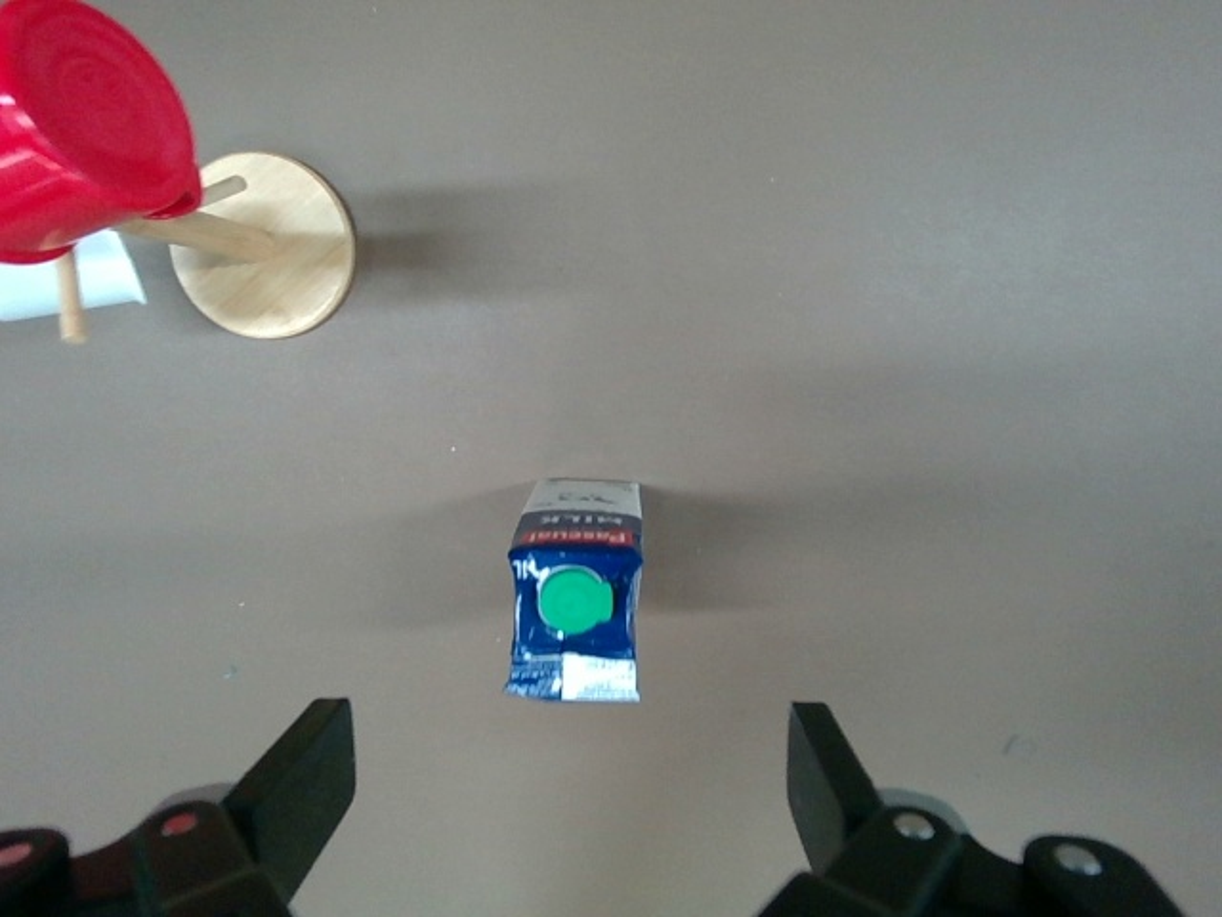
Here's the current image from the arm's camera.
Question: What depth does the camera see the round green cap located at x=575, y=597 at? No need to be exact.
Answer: The depth is 36 centimeters.

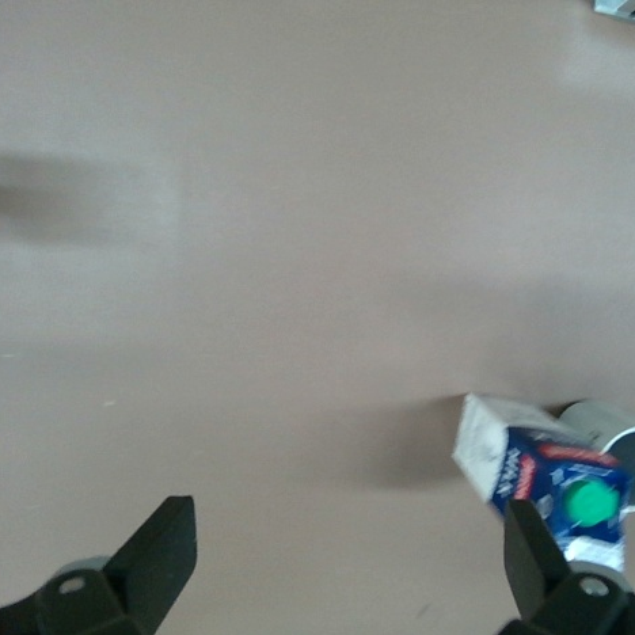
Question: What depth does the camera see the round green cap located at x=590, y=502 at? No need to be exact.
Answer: The depth is 36 centimeters.

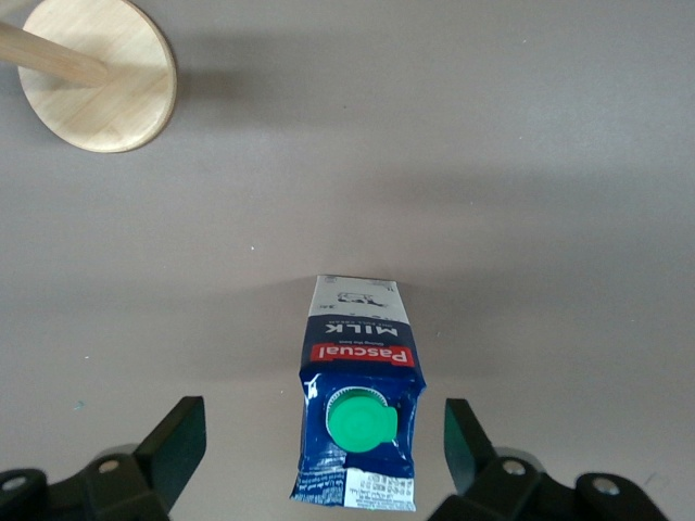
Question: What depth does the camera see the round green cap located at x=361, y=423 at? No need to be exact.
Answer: The depth is 21 centimeters.

